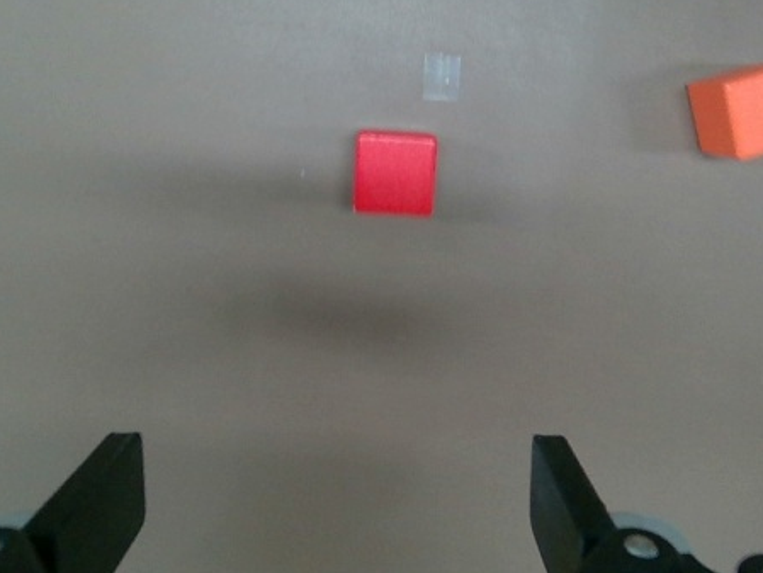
(1) Which piece, right or left, would the small matte red cube at <396, 160> land in if the picture were sliced top to bottom at a point between the small matte red cube at <396, 160> and the orange cube at <751, 113>?
Solution: left
(2) Do you agree or disagree: the gripper isn't to the left of the orange cube at <751, 113> in the wrist camera image.
Solution: disagree
